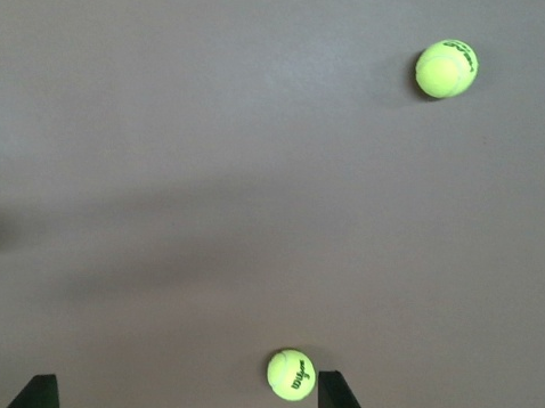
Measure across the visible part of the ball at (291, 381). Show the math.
True size: about 7.1 cm
Edges: (291, 349), (291, 401)
Size in the image = 401 - 349 = 52 px
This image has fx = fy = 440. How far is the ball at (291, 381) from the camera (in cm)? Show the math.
Distance = focal length * true size / size in the image = 440 * 7.1 / 52 = 60.1 cm
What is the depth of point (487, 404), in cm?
66.0
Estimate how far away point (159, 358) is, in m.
0.681
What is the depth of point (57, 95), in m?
0.599
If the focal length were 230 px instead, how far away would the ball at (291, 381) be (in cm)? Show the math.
Distance = focal length * true size / size in the image = 230 * 7.1 / 52 = 31.4 cm
